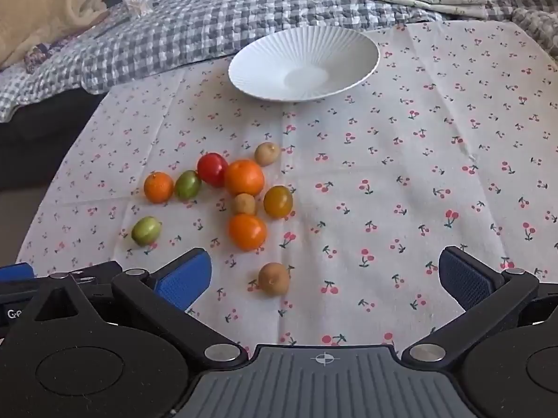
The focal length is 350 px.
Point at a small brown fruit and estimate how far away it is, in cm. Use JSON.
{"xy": [273, 278], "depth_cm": 27.8}
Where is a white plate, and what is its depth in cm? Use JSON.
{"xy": [250, 72], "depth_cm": 49.4}
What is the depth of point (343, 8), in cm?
59.9
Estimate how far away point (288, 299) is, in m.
0.282
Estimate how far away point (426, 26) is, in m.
0.555
